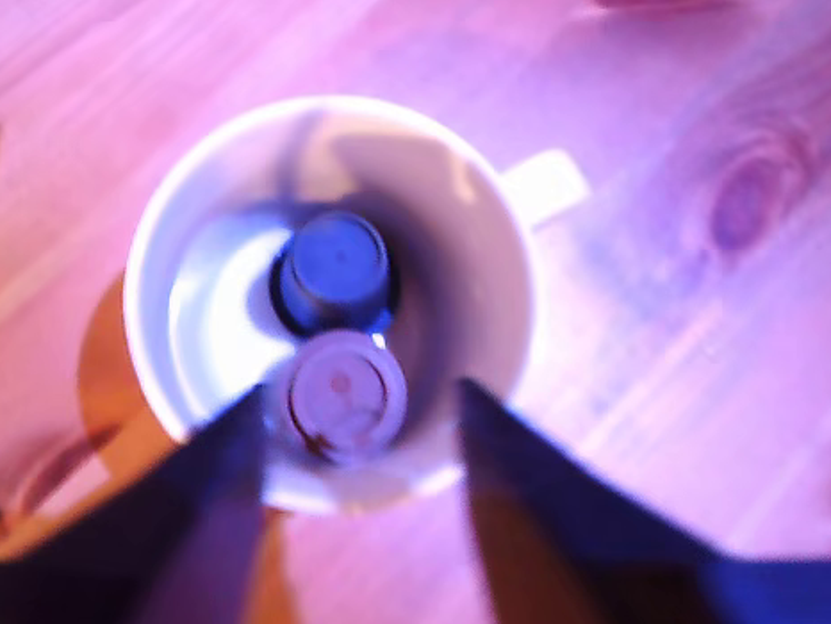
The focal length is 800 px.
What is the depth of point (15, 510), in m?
0.219
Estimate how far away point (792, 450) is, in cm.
24.0
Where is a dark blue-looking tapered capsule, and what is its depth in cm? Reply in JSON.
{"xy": [336, 264], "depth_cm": 19.4}
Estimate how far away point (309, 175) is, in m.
0.197
